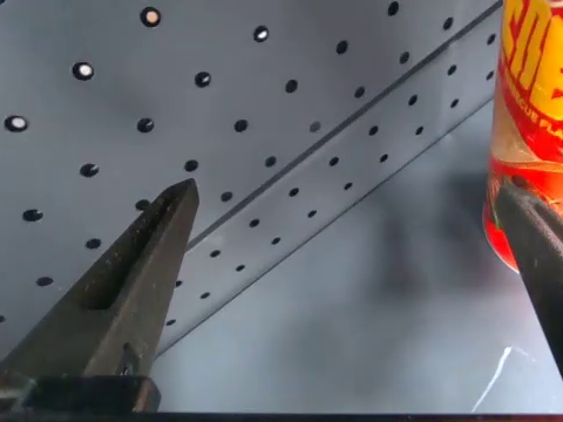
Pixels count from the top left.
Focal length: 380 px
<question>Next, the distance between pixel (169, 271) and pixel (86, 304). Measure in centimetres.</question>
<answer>~2.5 cm</answer>
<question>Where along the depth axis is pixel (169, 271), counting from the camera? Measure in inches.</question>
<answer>4.1 in.</answer>
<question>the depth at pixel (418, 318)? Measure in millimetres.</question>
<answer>Looks like 175 mm.</answer>
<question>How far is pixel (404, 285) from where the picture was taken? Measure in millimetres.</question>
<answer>Roughly 185 mm from the viewpoint.</answer>
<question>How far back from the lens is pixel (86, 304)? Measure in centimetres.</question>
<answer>That's 8.1 cm.</answer>
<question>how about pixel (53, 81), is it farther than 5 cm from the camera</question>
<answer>Yes</answer>
